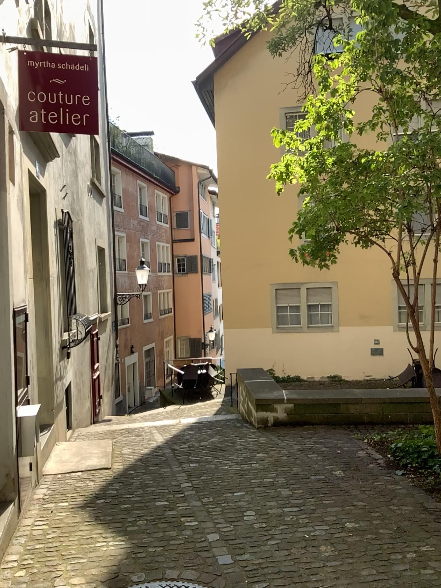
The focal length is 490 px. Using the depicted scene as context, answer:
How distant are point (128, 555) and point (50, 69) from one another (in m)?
2.92

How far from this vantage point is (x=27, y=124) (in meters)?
2.86

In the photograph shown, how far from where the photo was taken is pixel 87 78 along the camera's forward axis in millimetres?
2934

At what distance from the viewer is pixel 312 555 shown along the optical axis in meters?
2.90

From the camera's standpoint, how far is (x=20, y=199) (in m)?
3.57

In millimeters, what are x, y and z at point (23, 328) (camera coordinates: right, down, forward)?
(-1451, 265, 3600)

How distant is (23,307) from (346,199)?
282 centimetres

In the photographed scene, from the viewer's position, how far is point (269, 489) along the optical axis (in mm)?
4082

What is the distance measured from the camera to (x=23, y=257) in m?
3.58

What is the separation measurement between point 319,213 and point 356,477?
2.47 metres

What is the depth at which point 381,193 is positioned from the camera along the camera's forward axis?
3904 millimetres

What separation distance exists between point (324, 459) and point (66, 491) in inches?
96.3

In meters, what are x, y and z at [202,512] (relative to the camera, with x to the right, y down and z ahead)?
(-0.14, 1.62, 3.62)

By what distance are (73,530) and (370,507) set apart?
2124mm

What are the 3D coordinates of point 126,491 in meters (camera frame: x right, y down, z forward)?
(-0.79, 1.65, 4.07)

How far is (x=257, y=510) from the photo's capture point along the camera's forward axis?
143 inches

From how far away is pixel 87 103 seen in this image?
292cm
